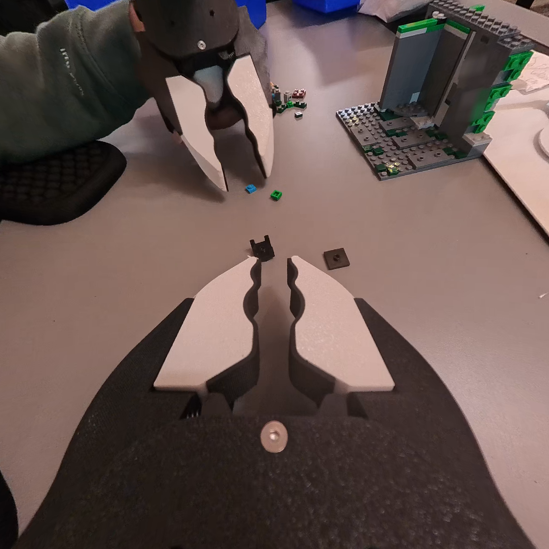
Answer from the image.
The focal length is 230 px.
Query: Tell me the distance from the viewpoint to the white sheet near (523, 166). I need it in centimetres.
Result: About 20.1 centimetres
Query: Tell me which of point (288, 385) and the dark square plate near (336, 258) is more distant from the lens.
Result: The dark square plate near (336, 258)
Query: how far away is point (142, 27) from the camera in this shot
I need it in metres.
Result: About 0.196 metres
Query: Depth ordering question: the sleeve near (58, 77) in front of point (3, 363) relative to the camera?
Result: No
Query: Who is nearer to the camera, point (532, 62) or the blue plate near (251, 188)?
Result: The blue plate near (251, 188)
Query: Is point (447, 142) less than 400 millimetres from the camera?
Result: Yes
